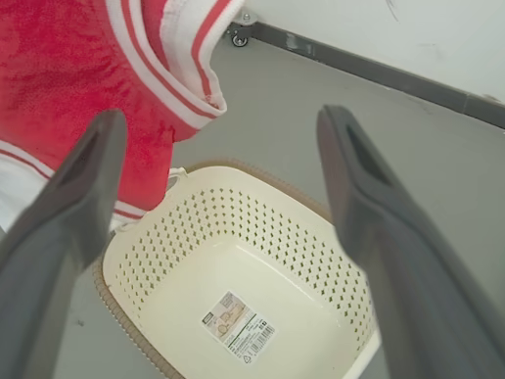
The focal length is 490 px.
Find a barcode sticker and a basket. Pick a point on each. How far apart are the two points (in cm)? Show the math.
Barcode sticker: at (241, 329), depth ≈ 66.3 cm
Basket: at (232, 290), depth ≈ 70.1 cm
Difference across the image ≈ 4.4 cm
Depth difference = 70.1 - 66.3 = 3.8 cm
Straight-line distance = √(difference across the image² + depth difference²) = √(4.4² + 3.8²) = 5.8 cm
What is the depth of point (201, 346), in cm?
65.4
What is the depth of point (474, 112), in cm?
88.6
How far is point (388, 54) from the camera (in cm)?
94.9
